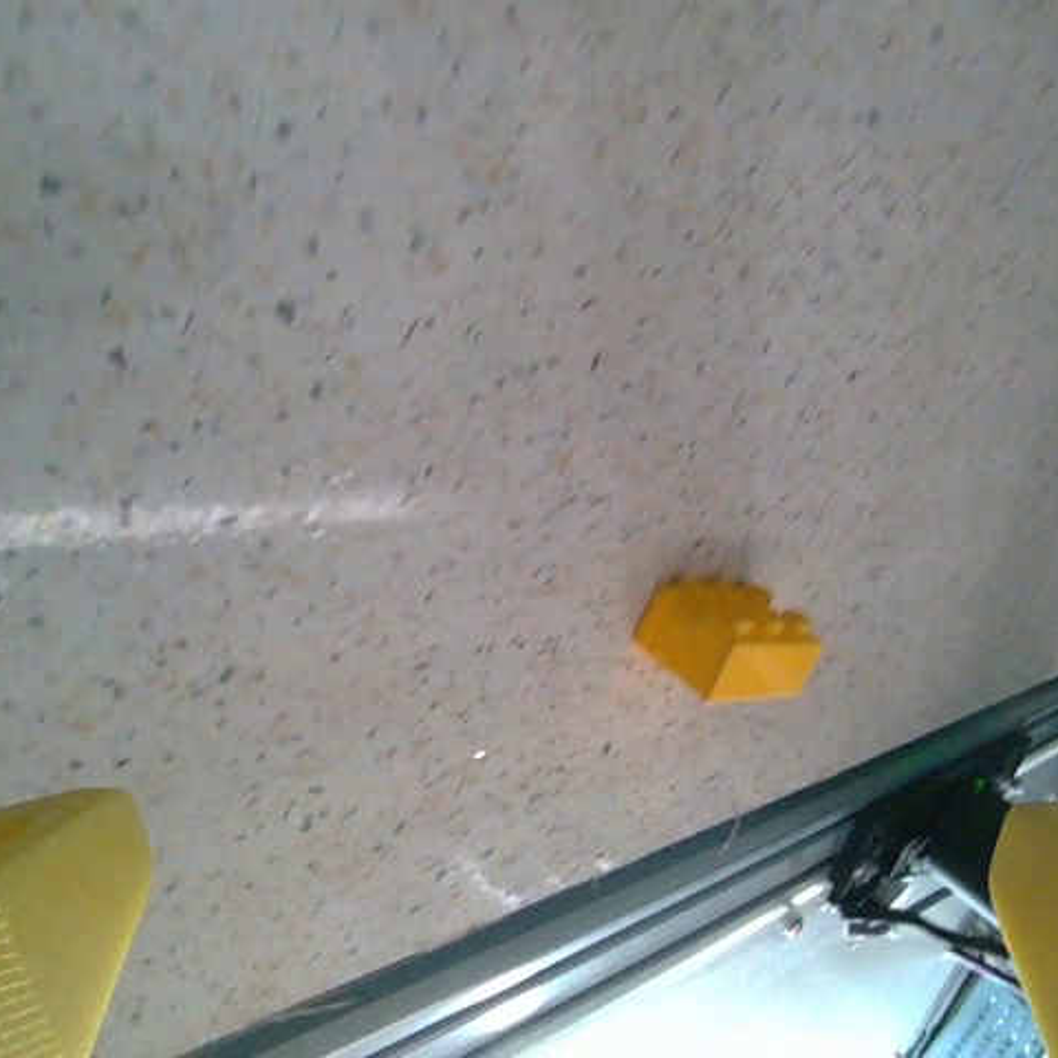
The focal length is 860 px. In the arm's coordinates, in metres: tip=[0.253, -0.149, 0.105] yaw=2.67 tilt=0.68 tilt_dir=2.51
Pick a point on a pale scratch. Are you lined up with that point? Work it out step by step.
Pale scratch: pixel (137, 523)
Spot straight below the gripper: (246, 493)
Offset right in the image ≈ -0.019 m
Offset up in the image ≈ 0.000 m
Image right, in the arm's axes = (cos(yaw), sin(yaw)) = (cos(2.67), sin(2.67)) = (-0.891, 0.454)
Image up, in the arm's axes = (-sin(yaw), cos(yaw)) = (-0.454, -0.891)
Move = offset right × image right + offset up × image up = -0.019 × (-0.891, 0.454) + 0.000 × (-0.454, -0.891) = (0.017, -0.009) m
New position = tip + move = (0.253, -0.149) + (0.017, -0.009) = (0.270, -0.158) m
Length of the move = √(0.017² + (-0.009)²) = 0.019 m
Lined up (within 0.02 m)? 0.019 < 0.02, so yes
